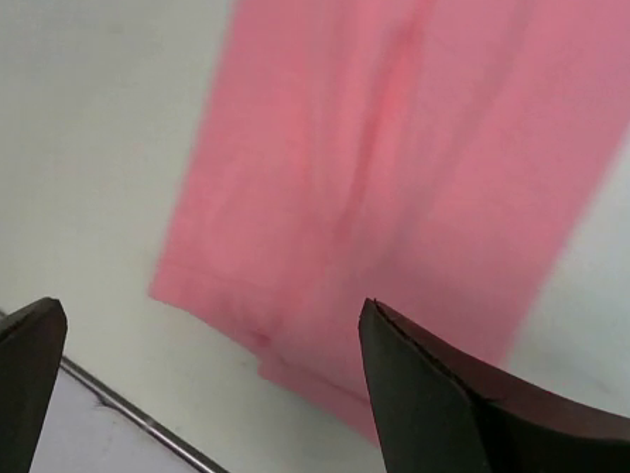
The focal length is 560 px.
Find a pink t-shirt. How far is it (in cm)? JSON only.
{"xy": [437, 68], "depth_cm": 24.7}
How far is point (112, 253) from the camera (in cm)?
33.2
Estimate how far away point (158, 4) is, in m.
0.293
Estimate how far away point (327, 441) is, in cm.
30.0
